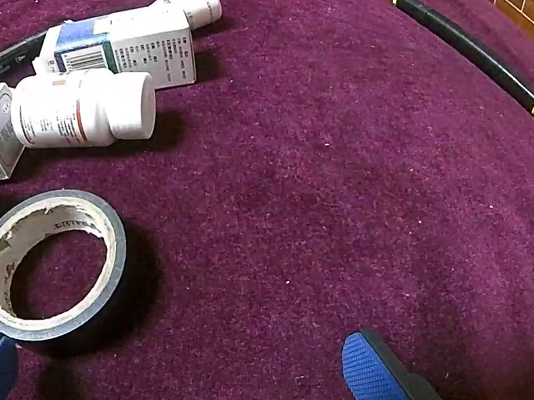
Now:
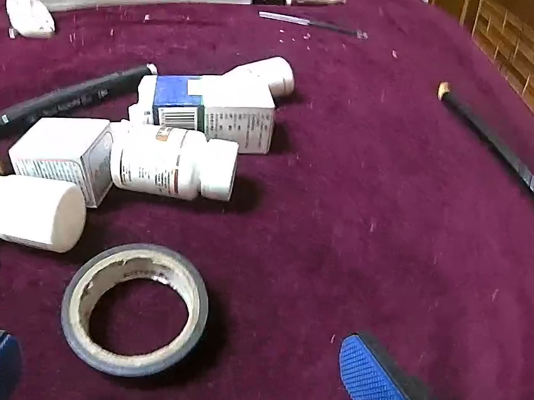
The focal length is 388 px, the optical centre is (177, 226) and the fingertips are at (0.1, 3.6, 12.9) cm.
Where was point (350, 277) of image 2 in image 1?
[302, 205]
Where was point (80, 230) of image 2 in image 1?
out of view
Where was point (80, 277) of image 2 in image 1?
out of view
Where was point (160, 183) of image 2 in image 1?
[65, 132]
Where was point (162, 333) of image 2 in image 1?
[78, 290]
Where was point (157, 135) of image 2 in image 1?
[54, 81]
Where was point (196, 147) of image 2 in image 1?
[98, 83]
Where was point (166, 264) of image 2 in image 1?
[75, 218]
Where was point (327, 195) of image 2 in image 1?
[267, 118]
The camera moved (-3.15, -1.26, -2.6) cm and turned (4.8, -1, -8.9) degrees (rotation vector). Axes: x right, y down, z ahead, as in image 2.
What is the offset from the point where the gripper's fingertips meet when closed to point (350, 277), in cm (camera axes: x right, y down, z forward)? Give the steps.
Same point in image 1: (302, 205)
Lens distortion: too large to triangulate
Estimated depth ≈ 17.1 cm
Right of the camera ≈ 8.2 cm
Down from the camera ≈ 2.4 cm
Offset = (right, down, depth) − fingertips = (8.2, 2.4, 17.1) − (0.1, 3.6, 12.9) = (8.1, -1.2, 4.2) cm
Is that point where the fingertips would close? no
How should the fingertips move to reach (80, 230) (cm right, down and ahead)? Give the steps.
Same point in image 1: out of view, so can't triangulate
Estimated depth ≈ 18.6 cm
Right of the camera ≈ -4.8 cm
Down from the camera ≈ 0.2 cm
Offset = (right, down, depth) − fingertips = (-4.8, 0.2, 18.6) − (0.1, 3.6, 12.9) = (-4.9, -3.4, 5.7) cm
Is that point where the fingertips would close? no
